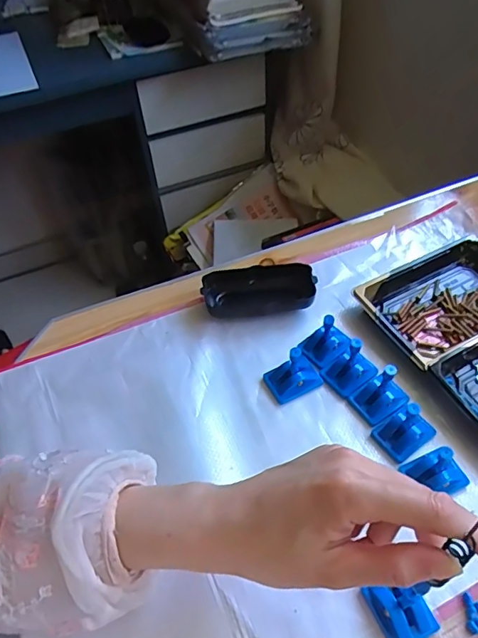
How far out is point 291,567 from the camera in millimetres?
241

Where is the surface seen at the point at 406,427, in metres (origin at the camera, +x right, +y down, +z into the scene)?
(0.135, 0.087, 0.383)

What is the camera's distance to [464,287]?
1.631ft

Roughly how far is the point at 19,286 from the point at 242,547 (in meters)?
1.66

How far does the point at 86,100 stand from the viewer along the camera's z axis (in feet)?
3.38

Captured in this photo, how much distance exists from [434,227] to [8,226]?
4.511 feet

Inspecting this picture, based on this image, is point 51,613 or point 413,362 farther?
point 413,362

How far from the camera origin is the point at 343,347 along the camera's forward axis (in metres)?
0.45

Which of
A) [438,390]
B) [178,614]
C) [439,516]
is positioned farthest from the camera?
[438,390]

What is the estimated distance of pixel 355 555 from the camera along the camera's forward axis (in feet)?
0.76

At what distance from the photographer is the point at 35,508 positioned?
0.28 meters

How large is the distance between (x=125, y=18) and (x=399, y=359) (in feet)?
3.46

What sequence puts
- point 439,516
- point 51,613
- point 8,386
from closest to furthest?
1. point 439,516
2. point 51,613
3. point 8,386

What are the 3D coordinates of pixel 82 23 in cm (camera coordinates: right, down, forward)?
(-34.8, -65.8, 112.6)

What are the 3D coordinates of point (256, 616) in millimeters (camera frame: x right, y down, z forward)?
(12, 195, 313)

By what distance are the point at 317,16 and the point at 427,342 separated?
0.92 m

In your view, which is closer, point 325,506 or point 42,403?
point 325,506

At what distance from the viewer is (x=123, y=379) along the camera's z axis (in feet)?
1.46

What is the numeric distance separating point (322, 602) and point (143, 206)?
3.926 ft

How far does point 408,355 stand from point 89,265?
1.41 meters

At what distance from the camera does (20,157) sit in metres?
1.32

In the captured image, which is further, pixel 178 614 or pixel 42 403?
pixel 42 403

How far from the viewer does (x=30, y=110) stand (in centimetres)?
96.9
